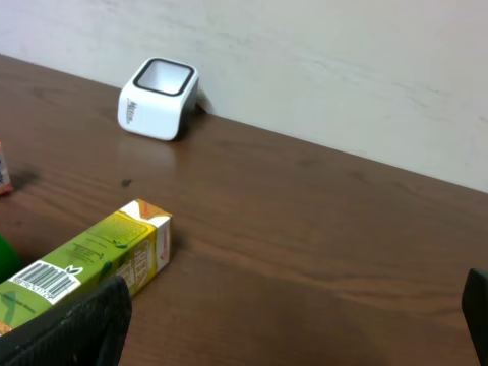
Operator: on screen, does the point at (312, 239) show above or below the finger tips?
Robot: above
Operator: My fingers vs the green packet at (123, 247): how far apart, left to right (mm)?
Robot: left 119
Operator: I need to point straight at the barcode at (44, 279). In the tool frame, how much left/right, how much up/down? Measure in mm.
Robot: left 148, down 64
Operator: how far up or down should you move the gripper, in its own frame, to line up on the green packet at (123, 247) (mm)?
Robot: down 68
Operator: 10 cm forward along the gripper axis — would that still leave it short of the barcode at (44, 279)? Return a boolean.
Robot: false
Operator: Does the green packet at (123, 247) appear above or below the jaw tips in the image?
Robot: above
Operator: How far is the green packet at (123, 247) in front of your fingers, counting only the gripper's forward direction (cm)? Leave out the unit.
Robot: 11.9
